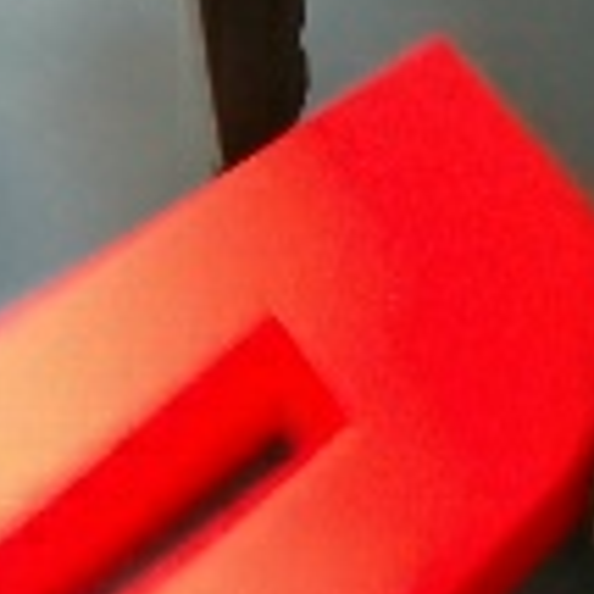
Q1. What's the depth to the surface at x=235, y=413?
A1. Close to 0.132 m.

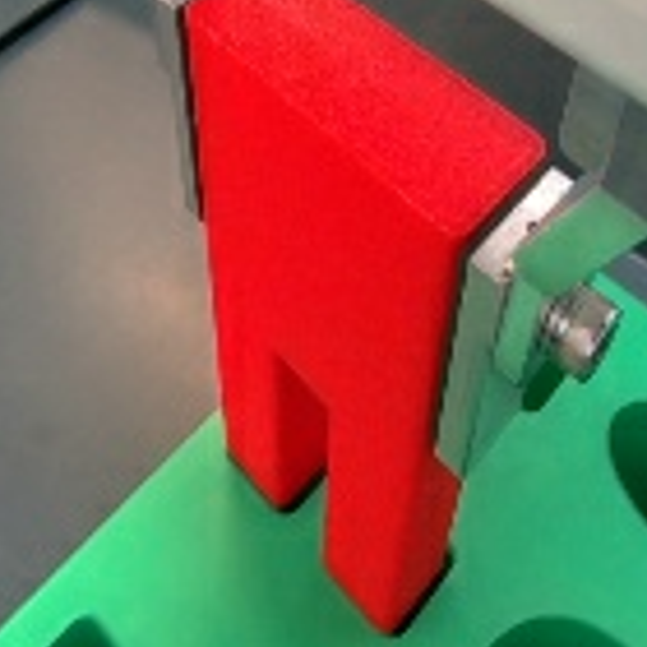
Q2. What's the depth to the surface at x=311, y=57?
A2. Close to 0.125 m.

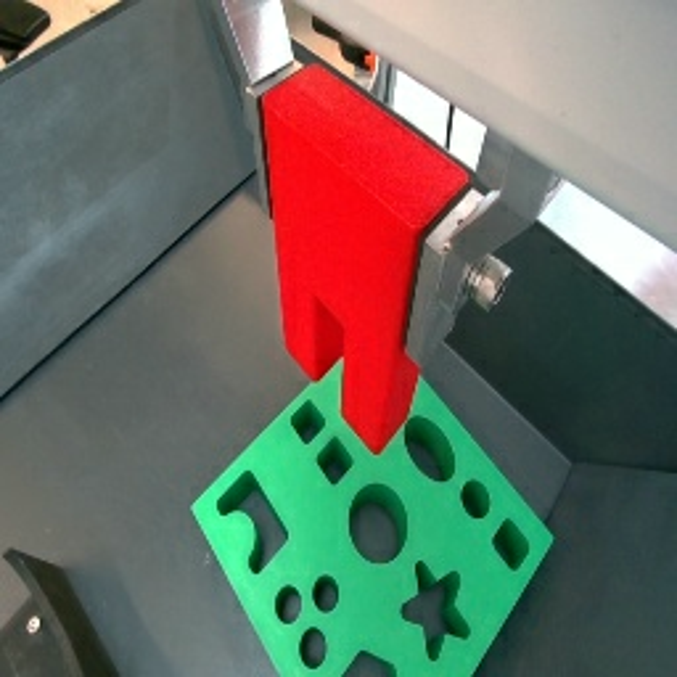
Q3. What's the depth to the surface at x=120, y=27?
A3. Close to 0.500 m.

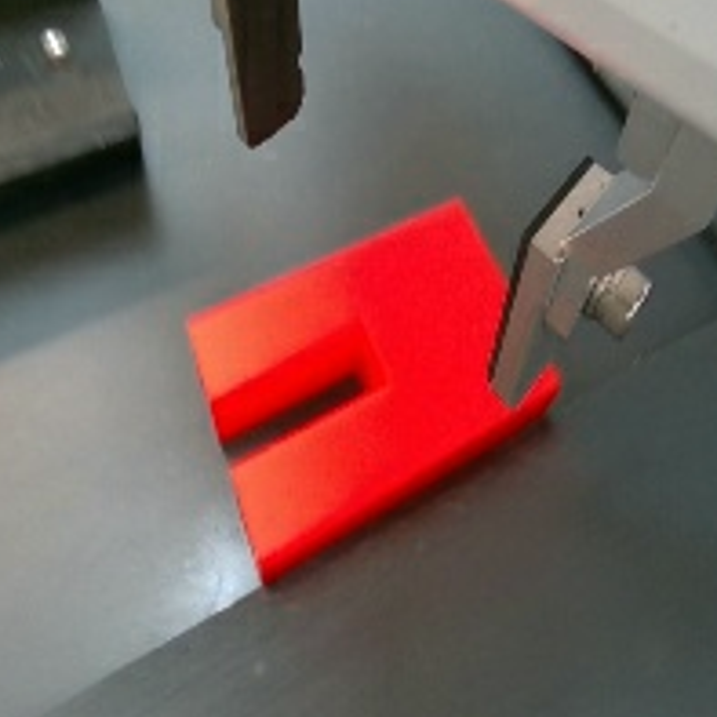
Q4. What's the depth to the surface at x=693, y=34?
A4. Close to 0.061 m.

